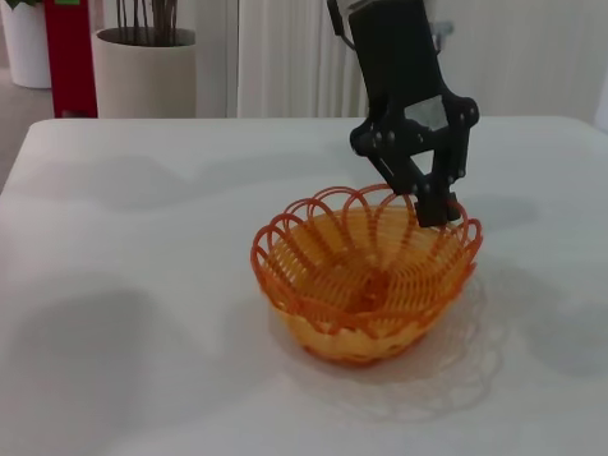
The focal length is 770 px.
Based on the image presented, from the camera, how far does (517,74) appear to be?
115.9cm

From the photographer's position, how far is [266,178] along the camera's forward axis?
681 mm

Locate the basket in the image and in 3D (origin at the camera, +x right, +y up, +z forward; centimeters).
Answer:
(364,270), at (3.9, -2.7, 49.7)

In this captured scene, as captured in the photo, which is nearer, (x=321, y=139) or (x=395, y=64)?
(x=395, y=64)

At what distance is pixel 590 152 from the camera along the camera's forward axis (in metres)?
0.791

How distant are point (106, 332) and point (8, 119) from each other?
8.803 feet

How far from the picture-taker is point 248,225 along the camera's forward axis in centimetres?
58.6

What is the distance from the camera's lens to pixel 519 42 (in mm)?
1152

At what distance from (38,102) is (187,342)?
9.513 ft

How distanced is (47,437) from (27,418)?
0.063 ft

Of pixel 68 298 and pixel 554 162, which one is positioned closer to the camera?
pixel 68 298

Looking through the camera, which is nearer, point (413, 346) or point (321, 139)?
point (413, 346)

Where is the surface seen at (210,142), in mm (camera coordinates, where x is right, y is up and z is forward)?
(-92, 84, 765)

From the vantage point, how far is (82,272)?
1.660 ft

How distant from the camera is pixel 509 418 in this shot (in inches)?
15.01

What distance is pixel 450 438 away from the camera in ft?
1.198

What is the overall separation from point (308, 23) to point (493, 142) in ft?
3.424

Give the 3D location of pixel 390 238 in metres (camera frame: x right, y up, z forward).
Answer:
(0.056, -0.007, 0.504)
